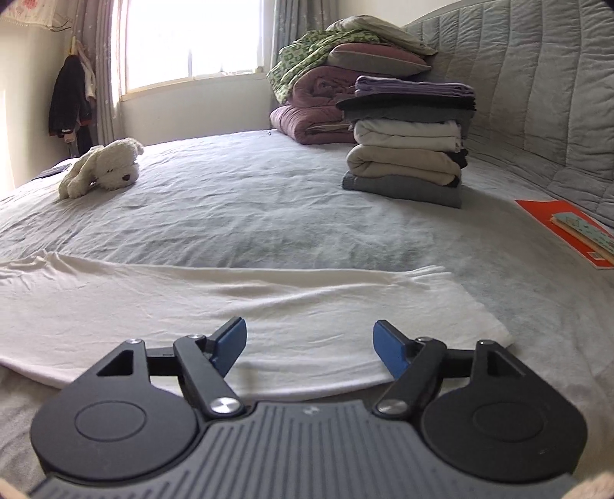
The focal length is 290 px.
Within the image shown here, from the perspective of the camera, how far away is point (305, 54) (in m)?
1.045

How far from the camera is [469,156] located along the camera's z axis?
70.5 centimetres

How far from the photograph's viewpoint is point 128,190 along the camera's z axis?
529mm

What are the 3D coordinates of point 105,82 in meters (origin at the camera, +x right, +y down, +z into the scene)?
(-1.806, -1.532, 1.702)

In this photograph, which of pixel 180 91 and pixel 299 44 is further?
pixel 180 91

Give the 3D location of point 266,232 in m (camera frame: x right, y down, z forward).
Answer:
(-0.046, -0.024, 0.311)

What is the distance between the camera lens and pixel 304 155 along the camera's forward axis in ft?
2.413

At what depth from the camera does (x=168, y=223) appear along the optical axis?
34.8 centimetres

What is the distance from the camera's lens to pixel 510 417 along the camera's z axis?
0.044 metres

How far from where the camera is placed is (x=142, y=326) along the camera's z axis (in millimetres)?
175

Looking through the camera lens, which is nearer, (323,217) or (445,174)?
(323,217)

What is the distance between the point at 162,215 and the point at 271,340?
0.996 feet

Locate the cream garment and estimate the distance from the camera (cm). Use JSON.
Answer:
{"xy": [192, 307], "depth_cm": 19.6}

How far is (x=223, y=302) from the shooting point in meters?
0.202

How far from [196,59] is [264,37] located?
0.672m

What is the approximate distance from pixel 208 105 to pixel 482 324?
8.782ft

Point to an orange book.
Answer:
(557, 227)

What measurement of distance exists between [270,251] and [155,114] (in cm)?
263.3

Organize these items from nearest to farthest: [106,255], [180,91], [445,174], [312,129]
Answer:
[106,255] → [445,174] → [312,129] → [180,91]
